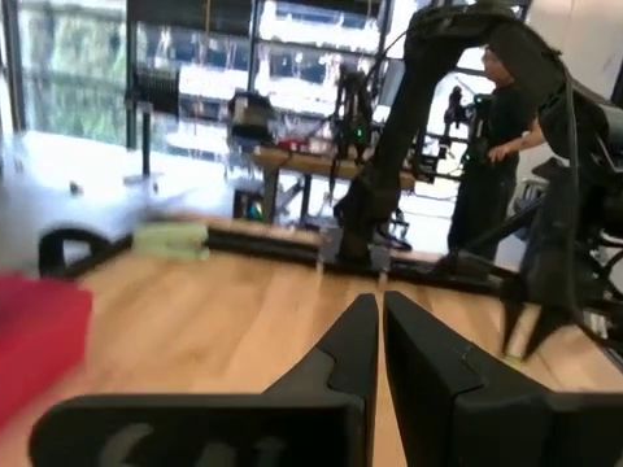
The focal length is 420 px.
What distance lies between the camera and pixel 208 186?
156.71 inches

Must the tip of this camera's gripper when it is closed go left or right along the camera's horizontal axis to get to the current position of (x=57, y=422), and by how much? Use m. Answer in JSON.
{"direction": "left", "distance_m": 0.039}

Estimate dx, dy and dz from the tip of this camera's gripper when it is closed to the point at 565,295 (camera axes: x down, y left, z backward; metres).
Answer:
(0.039, -0.226, -0.276)

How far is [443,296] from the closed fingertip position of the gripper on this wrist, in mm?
598

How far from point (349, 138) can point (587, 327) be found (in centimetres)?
161.2

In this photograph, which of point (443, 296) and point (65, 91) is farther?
point (65, 91)

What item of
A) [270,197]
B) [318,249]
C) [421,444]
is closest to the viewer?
[421,444]

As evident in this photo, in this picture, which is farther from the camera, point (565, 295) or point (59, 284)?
point (59, 284)

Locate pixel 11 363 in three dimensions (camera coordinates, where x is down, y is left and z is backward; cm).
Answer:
(9.6, 22.0, -31.9)

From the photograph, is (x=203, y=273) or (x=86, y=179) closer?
(x=203, y=273)

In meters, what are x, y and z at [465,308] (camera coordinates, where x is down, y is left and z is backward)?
(0.115, -0.239, -0.635)

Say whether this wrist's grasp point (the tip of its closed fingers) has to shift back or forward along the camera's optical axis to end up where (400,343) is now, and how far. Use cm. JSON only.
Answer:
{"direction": "back", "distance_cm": 2.6}

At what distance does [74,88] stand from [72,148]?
57.8 centimetres

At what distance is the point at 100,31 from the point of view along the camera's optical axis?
4.037m

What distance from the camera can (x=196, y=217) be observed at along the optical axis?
35.11 inches

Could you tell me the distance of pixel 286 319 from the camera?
1.771 feet

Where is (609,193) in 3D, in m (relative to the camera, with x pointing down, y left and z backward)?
(-0.037, -0.276, -0.369)

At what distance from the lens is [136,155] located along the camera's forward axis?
14.001ft

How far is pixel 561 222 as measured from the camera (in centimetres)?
39.4

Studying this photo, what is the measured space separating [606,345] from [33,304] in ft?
2.337

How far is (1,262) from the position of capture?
2369mm

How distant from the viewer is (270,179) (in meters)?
2.044

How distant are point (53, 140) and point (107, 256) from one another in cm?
443.9

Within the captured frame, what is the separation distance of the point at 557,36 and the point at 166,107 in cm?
374.0

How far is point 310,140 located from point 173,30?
2.538m

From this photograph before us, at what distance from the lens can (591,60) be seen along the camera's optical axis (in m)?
3.838

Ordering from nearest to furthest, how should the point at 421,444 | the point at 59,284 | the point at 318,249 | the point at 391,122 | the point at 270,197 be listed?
the point at 421,444 → the point at 59,284 → the point at 391,122 → the point at 318,249 → the point at 270,197
